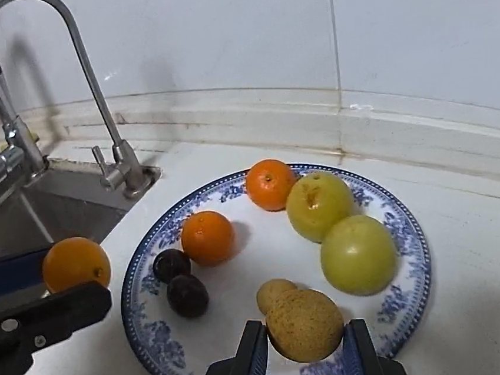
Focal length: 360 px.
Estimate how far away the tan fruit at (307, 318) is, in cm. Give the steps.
True size ≈ 2.5 cm
Edges: (287, 359), (320, 292)
Apparent size = √((320 - 287)² + (359 - 292)²) = 75 px
Depth = focal length × true size / apparent size = 360 × 2.5 / 75 = 12.0 cm
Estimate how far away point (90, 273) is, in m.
0.13
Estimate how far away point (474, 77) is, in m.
0.25
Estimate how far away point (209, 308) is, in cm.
22.8
